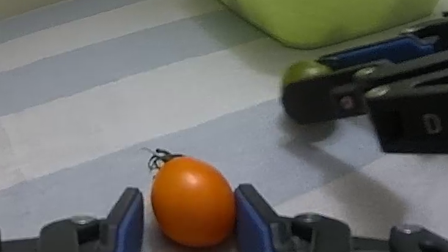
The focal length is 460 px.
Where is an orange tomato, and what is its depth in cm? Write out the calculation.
Position in the image: (194, 203)
Edge pixels: (189, 246), (197, 159)
Size in the image = √((197 - 189)² + (246 - 159)²) = 87 px
Physical size ≈ 2.8 cm
Depth = focal length × physical size / size in the image = 460 × 2.8 / 87 = 14.8 cm
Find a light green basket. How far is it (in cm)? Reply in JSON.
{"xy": [323, 8], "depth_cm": 25.1}
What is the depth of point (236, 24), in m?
0.317
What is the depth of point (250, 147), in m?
0.205
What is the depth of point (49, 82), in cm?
27.8
